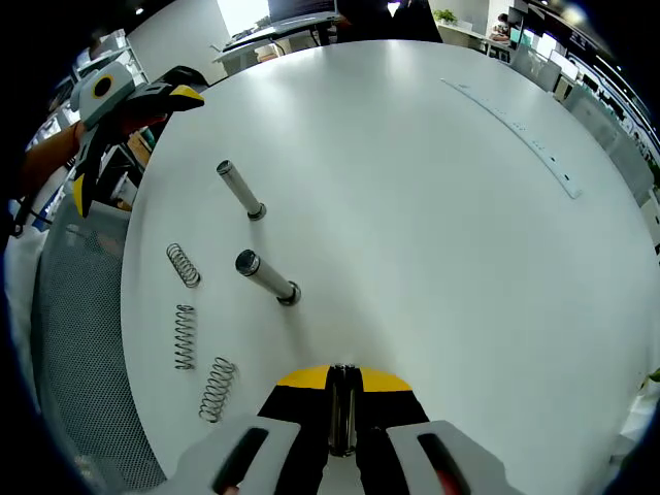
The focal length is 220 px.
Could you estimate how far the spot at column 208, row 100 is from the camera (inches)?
13.1 in.

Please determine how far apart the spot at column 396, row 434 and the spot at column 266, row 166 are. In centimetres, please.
22.8 cm.

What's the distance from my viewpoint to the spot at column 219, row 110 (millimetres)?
285 mm.

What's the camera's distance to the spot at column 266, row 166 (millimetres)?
195 mm.

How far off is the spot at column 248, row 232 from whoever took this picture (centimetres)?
16.8 cm.

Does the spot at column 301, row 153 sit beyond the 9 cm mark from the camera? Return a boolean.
True

